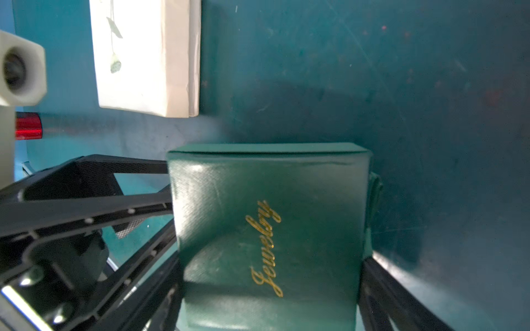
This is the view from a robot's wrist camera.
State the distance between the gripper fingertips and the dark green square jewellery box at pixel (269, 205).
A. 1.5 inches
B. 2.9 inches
A
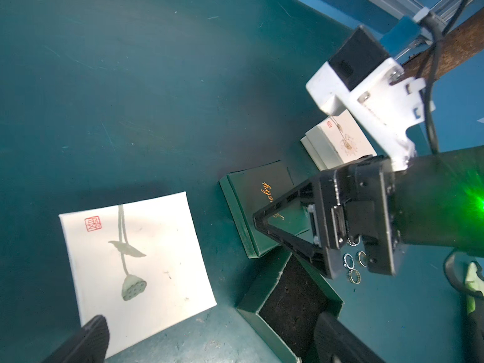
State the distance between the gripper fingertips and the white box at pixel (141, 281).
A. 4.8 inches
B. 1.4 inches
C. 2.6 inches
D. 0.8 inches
C
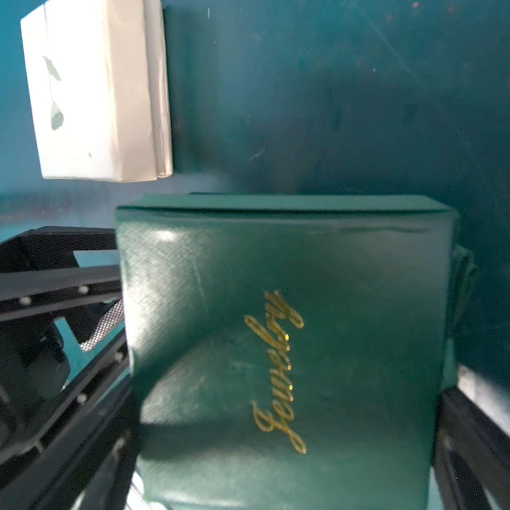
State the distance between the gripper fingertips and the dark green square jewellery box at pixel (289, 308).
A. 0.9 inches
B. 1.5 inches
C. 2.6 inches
B
